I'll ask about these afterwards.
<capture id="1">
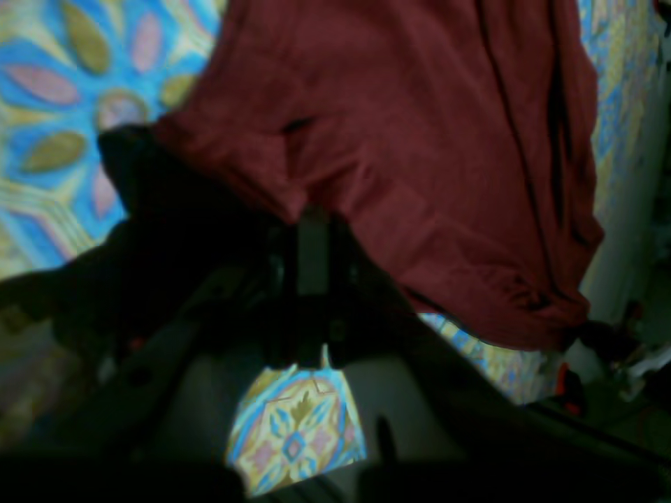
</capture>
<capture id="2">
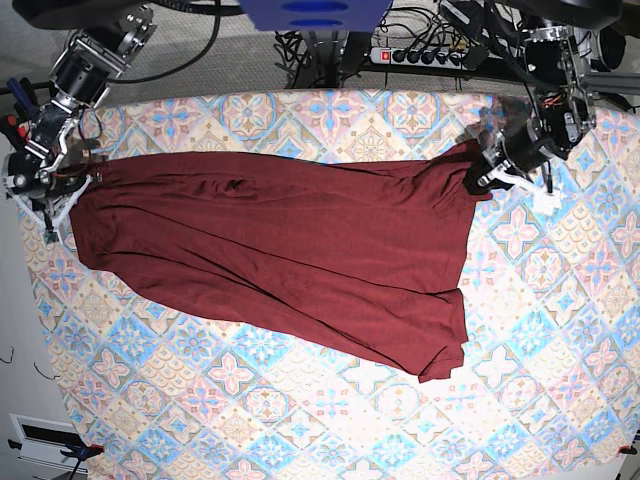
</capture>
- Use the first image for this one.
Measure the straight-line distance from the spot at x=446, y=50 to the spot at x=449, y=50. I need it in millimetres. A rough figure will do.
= 4
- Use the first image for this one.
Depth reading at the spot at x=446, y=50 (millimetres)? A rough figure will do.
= 215
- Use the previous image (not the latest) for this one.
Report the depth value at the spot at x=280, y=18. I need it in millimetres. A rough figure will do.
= 149
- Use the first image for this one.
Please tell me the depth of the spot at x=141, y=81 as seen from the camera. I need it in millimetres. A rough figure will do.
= 116
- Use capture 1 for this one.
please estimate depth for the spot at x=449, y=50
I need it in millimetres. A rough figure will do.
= 218
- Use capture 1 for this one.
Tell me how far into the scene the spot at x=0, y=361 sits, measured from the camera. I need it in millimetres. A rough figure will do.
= 102
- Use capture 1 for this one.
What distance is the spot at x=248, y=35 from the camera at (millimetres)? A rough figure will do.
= 140
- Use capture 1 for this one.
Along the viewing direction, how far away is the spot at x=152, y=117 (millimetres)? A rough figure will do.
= 121
